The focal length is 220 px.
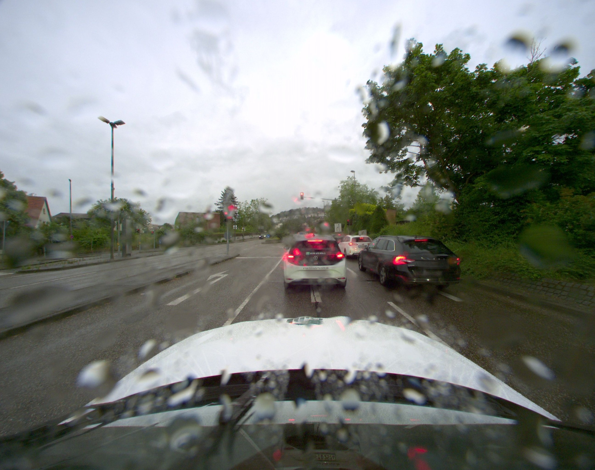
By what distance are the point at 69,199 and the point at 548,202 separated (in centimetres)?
4591

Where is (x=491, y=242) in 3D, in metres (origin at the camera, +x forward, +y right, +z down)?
(8.37, 7.12, 0.33)

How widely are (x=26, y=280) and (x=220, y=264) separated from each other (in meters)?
7.28

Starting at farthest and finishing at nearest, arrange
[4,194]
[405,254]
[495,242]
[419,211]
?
1. [4,194]
2. [419,211]
3. [495,242]
4. [405,254]

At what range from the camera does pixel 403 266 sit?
5593 mm

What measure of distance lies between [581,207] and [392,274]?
18.5ft

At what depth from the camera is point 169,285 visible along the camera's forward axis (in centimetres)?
697

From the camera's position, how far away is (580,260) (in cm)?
565

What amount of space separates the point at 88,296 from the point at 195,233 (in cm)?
3884

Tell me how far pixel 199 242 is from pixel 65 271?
99.5 ft

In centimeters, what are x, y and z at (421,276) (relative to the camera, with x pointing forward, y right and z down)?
(542, 291, 104)

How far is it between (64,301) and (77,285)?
2949 millimetres

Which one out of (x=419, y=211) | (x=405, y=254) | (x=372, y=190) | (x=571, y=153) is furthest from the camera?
(x=372, y=190)

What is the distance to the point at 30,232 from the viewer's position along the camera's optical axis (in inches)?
1253

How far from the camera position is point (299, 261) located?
5963 mm

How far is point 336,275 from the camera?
5.85 m

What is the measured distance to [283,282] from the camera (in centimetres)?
585

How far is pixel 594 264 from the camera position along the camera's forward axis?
5.59 m

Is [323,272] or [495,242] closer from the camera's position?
[323,272]

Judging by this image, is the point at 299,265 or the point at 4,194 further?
the point at 4,194

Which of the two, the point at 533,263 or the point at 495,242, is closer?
the point at 533,263

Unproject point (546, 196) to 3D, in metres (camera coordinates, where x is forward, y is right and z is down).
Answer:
(7.79, 8.56, -1.28)

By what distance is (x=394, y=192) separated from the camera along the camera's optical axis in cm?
1537
